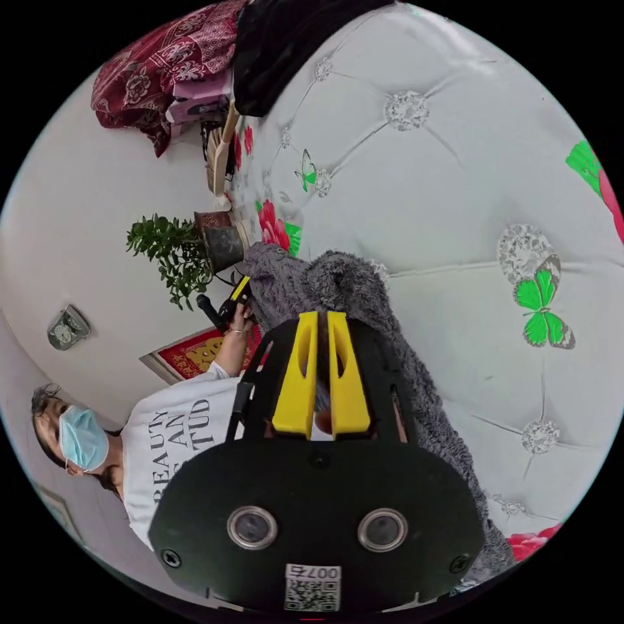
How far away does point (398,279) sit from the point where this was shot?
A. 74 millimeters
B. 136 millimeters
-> B.
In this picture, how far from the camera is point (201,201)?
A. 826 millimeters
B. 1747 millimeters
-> A.
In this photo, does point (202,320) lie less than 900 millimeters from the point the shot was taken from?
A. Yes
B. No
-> B.
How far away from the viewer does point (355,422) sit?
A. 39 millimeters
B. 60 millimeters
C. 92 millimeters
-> B.
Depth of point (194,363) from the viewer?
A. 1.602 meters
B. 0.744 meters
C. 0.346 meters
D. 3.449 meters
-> A.
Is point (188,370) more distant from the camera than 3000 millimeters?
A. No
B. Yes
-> A.
